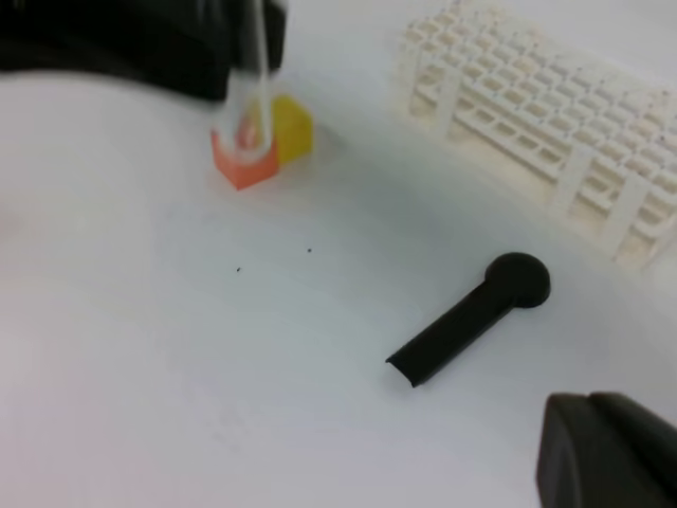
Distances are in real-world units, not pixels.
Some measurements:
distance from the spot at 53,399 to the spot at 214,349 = 90 mm
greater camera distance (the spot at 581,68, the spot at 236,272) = The spot at 581,68
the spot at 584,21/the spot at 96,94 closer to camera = The spot at 96,94
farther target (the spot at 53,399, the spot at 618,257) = The spot at 618,257
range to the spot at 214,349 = 380 mm
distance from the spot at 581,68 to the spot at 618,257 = 147 mm
